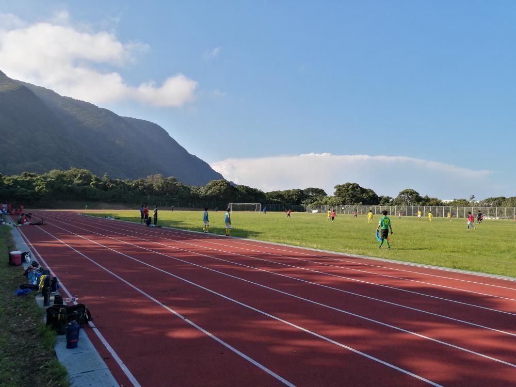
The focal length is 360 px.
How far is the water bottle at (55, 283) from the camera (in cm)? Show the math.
Endpoints: (54, 276), (55, 292)
Physical size ≈ 31.3 cm
Size in pixels = √((55 - 54)² + (292 - 276)²) = 16 px
Distance from the camera = focal length · physical size / size in pixels = 360 · 31.3 / 16 = 704.2 cm
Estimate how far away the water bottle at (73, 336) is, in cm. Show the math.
Endpoints: (73, 320), (71, 348)
Physical size ≈ 35.9 cm
Size in pixels = √((73 - 71)² + (348 - 320)²) = 28 px
Distance from the camera = focal length · physical size / size in pixels = 360 · 35.9 / 28 = 461.6 cm
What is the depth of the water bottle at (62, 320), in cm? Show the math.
Endpoints: (63, 306), (61, 334)
Physical size ≈ 40.2 cm
Size in pixels = √((63 - 61)² + (334 - 306)²) = 28 px
Distance from the camera = focal length · physical size / size in pixels = 360 · 40.2 / 28 = 516.9 cm
